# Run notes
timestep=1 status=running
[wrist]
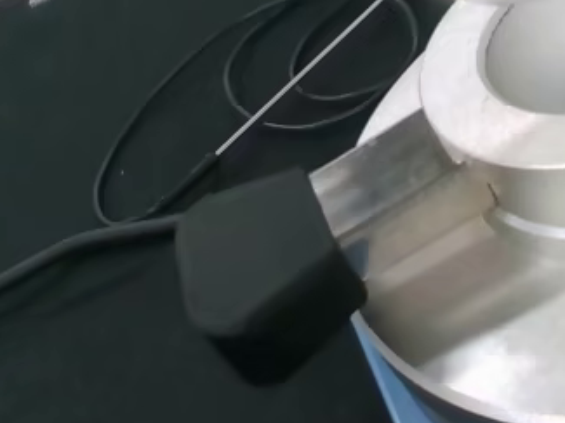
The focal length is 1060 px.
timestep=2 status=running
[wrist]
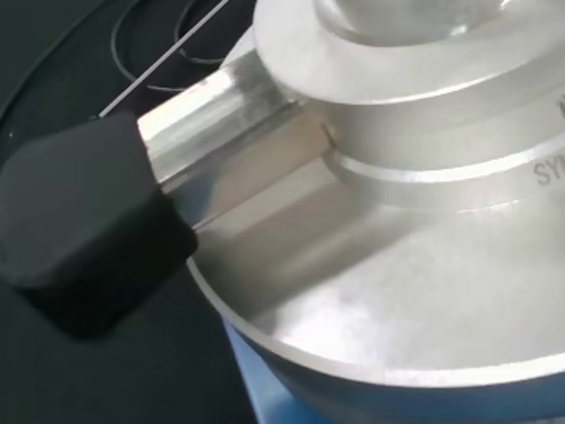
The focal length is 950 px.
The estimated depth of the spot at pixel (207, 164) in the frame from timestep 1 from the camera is 18 inches.
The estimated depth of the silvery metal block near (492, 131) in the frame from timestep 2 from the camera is 6 inches.
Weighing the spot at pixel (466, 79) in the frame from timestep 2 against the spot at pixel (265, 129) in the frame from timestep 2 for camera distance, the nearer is the spot at pixel (466, 79) in the frame from timestep 2.
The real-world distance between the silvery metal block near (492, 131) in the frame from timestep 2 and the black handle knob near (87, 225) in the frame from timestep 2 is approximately 3 inches.
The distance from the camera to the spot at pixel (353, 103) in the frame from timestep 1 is 17 inches.
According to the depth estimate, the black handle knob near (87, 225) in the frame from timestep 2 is 6 inches from the camera.
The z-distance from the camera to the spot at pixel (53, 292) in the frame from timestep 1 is 18 inches.
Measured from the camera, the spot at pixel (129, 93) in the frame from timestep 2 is 16 inches away.
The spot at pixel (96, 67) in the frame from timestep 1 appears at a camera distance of 23 inches.
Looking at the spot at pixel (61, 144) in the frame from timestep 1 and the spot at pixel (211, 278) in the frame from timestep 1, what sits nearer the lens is the spot at pixel (211, 278) in the frame from timestep 1.
